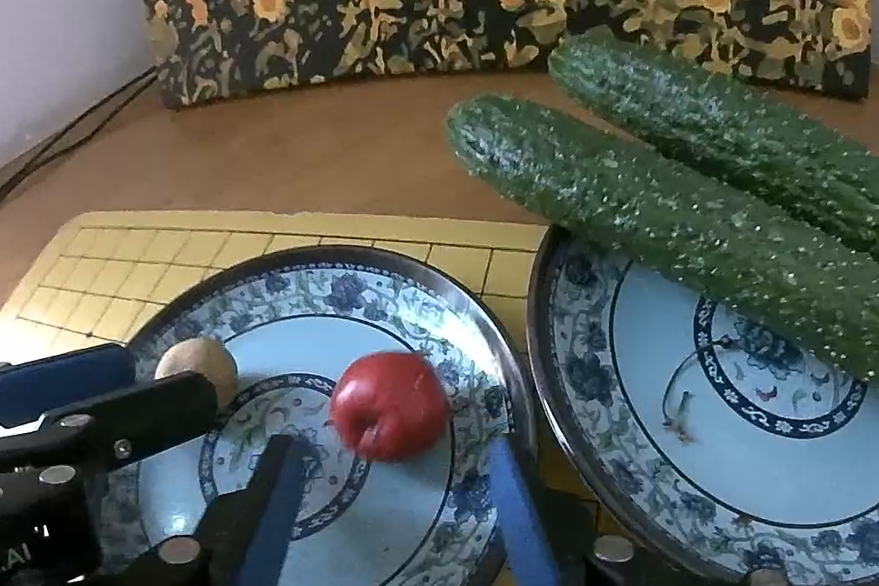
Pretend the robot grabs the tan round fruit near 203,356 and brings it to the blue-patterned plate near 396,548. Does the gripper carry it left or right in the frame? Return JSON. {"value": "right"}
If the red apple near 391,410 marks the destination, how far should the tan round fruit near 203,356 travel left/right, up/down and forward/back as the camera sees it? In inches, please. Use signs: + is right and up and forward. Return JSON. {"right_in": 2.3, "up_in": -0.4, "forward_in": -1.0}
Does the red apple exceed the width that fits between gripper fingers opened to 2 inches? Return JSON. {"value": false}
